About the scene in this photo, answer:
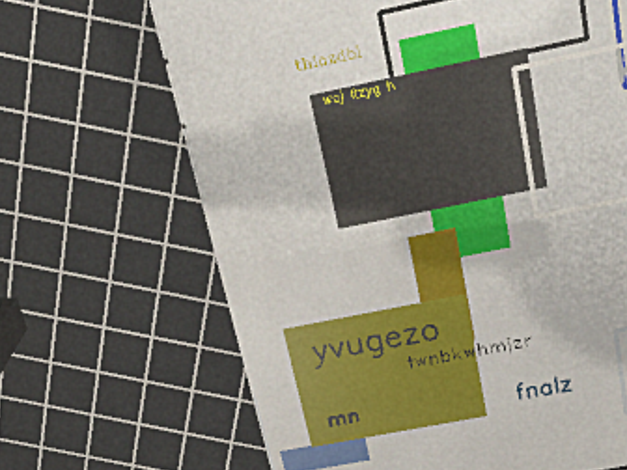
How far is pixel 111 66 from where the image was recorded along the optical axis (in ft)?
0.51

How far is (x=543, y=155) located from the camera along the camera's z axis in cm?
12.5

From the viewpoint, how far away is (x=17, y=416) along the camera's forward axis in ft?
0.58

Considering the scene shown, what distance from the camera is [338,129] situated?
0.13m

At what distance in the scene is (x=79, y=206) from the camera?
0.16m

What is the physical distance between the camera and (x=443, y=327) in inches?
5.25

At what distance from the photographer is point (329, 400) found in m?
0.14

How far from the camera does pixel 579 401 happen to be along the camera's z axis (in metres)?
0.14

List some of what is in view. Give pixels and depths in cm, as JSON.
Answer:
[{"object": "book", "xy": [549, 157], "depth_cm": 12.5}]
